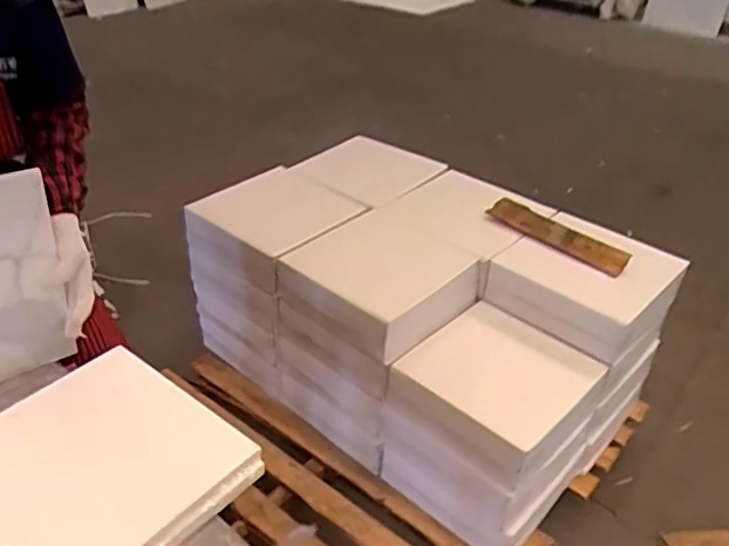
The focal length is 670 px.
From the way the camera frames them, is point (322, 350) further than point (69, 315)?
Yes

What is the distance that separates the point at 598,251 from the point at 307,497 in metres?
0.848

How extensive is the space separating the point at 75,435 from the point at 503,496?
71.7cm

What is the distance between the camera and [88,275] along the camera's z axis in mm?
965

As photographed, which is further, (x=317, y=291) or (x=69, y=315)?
(x=317, y=291)

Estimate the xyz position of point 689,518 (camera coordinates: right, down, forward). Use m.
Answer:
(0.758, 0.572, 1.550)

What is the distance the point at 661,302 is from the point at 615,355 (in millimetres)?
217

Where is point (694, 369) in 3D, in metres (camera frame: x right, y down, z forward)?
(0.992, 0.291, 2.001)

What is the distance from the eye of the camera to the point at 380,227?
164.0 centimetres

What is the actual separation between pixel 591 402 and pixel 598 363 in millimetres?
80

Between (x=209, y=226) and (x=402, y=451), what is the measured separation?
2.158 feet

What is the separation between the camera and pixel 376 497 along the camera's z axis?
1454 mm

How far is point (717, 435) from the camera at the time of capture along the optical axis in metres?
1.795

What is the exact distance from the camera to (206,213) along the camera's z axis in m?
1.514

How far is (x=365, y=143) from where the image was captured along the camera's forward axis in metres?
1.919

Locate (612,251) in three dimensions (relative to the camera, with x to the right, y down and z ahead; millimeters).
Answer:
(557, -49, 1497)

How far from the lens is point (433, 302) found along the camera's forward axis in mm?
1353

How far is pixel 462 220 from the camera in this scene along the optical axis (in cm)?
175.6

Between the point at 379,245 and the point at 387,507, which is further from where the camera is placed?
the point at 379,245

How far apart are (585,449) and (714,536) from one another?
379 mm

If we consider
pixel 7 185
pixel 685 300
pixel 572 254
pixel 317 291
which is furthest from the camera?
pixel 685 300

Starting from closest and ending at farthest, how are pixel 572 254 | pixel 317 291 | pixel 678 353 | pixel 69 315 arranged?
pixel 69 315, pixel 317 291, pixel 572 254, pixel 678 353

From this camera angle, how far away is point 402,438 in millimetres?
1371
